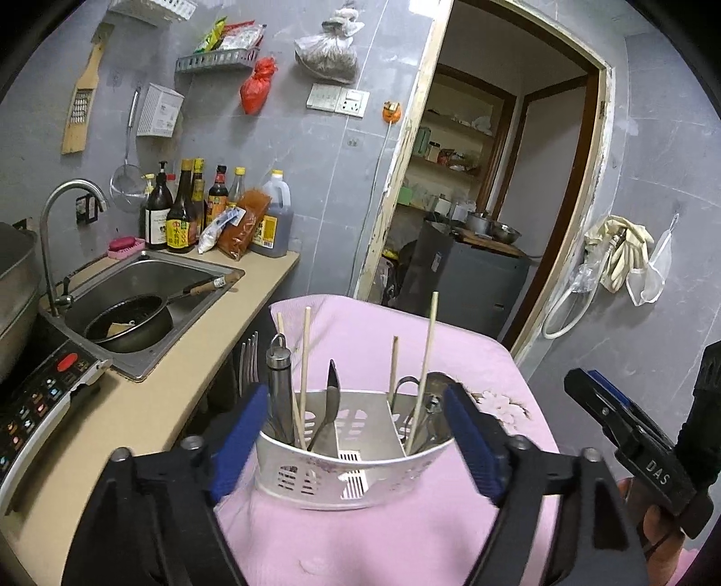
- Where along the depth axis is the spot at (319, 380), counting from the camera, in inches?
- 16.6in
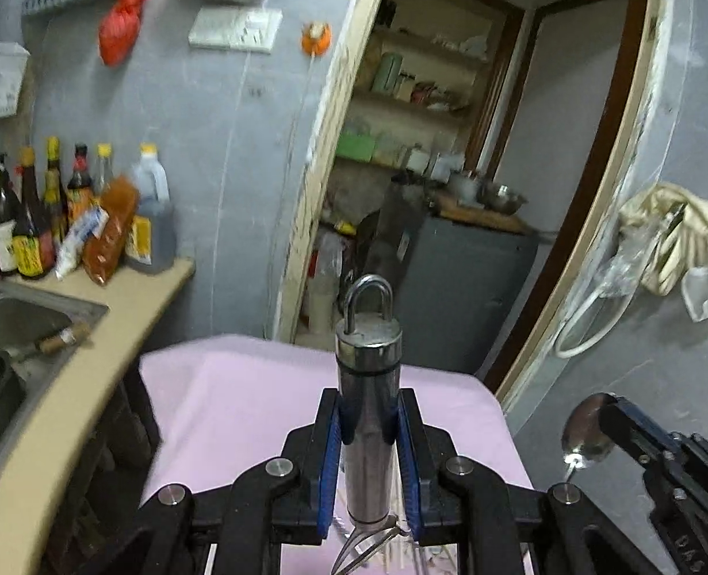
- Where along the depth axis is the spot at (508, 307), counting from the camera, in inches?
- 52.7in
